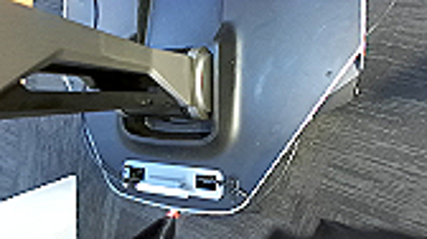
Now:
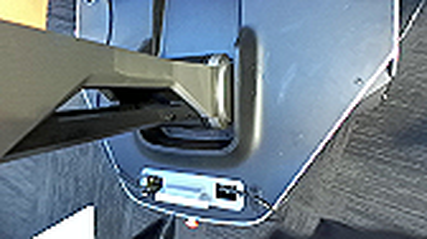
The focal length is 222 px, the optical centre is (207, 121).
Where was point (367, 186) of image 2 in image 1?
[345, 182]
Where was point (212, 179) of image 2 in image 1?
[192, 169]
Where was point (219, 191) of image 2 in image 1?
[199, 181]
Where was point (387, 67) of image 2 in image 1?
[355, 61]
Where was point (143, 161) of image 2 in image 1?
[125, 153]
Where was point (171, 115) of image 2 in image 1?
[148, 100]
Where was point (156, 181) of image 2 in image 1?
[138, 173]
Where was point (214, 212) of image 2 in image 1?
[194, 202]
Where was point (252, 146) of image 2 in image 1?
[231, 136]
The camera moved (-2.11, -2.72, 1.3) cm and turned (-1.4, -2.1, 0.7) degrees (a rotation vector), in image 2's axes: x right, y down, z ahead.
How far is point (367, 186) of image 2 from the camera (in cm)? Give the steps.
Match in image 1: (345, 182)
Lens distortion: small
With the camera's turn undone = (345, 182) rotated by (1.4, 2.1, -0.7) degrees = (356, 176)
Parallax in x = 356 - 367 = -11 px
Pixels from centre = 356 - 207 = 149 px
Depth = (focal length * move right - pixels from centre * move ahead) / parallax = (222 * (-2.11) - 149 * 1.3) / (-11) = (-468.42 - 193.7) / (-11) = -662.12 / (-11) = 60.2 cm
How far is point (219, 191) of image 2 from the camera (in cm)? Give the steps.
Match in image 1: (199, 181)
Lens distortion: small
With the camera's turn undone = (199, 181) rotated by (1.4, 2.1, -0.7) degrees = (208, 175)
Parallax in y = 175 - 191 = -16 px
Pixels from centre = 175 - 121 = 54 px
Depth = (focal length * move down - pixels from centre * move ahead) / parallax = (222 * (-2.72) - 54 * 1.3) / (-16) = (-603.84 - 70.2) / (-16) = -674.04 / (-16) = 42.1 cm
